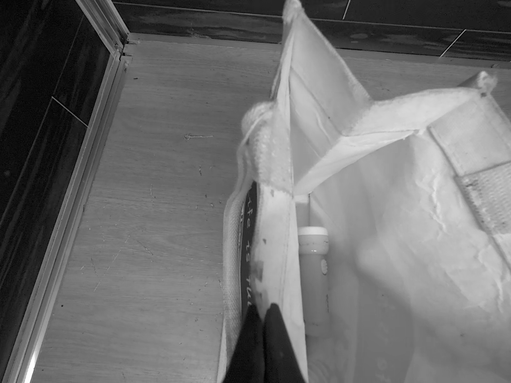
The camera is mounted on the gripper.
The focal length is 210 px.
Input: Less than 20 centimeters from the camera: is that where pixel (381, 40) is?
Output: nope
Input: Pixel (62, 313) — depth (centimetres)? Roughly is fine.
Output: about 31 centimeters
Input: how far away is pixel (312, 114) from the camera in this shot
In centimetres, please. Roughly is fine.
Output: about 13 centimeters
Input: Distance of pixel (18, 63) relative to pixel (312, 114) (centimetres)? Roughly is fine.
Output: about 43 centimeters
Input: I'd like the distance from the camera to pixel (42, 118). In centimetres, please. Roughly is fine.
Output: about 35 centimeters
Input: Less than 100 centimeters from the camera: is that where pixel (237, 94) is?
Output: yep
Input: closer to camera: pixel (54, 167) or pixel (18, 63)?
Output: pixel (18, 63)
